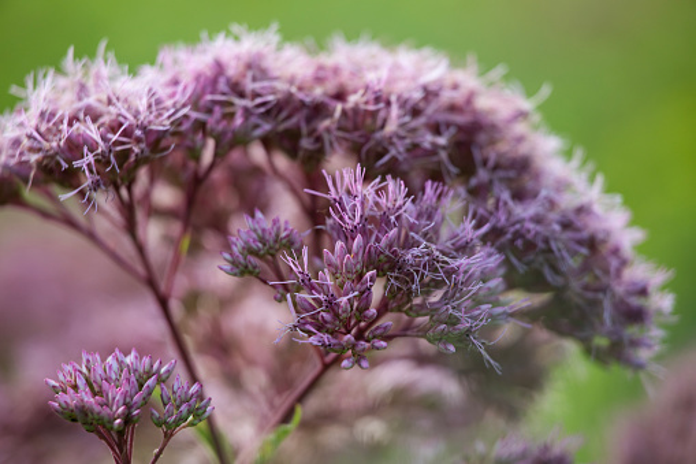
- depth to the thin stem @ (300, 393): 19.3 cm.
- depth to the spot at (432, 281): 17.1 cm.
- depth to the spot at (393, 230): 16.7 cm.
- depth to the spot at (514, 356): 22.8 cm.
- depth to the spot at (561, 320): 20.1 cm.
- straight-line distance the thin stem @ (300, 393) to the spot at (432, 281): 3.5 cm.
